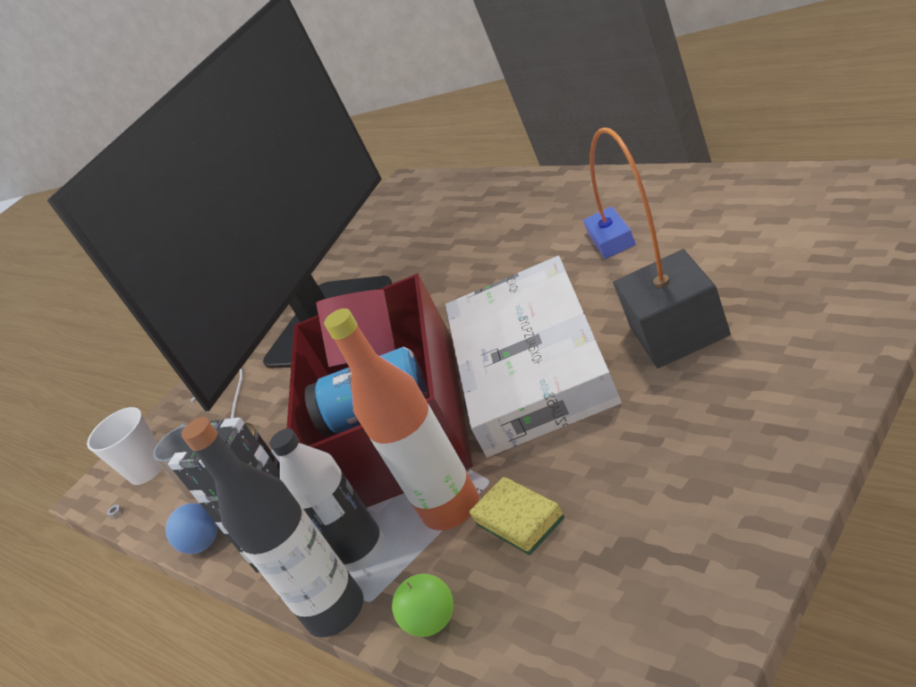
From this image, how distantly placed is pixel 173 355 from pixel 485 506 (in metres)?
0.51

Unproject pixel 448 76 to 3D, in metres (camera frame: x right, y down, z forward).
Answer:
(-0.039, -1.100, 4.008)

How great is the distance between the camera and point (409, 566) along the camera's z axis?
3.705 feet

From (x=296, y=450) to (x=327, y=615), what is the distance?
0.19 m

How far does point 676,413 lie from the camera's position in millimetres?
1147

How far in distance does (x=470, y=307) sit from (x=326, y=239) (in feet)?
1.17

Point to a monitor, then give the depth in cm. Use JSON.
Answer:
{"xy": [227, 202], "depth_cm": 144.6}

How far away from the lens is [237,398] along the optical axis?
1.57 m

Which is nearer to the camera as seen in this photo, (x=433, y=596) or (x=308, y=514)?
(x=433, y=596)

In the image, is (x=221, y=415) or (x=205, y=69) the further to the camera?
(x=221, y=415)

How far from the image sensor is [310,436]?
128.6 cm

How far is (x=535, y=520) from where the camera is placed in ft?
3.52

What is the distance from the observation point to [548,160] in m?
2.97

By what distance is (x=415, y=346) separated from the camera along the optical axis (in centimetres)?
146.3

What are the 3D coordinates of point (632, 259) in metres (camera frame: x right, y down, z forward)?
(0.256, -0.123, 1.426)

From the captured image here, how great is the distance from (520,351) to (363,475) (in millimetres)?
259

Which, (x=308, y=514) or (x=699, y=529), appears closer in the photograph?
(x=699, y=529)

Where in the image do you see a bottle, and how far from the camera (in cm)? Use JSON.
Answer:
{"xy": [328, 501], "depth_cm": 109.6}

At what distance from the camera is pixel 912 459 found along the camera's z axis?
5.738ft
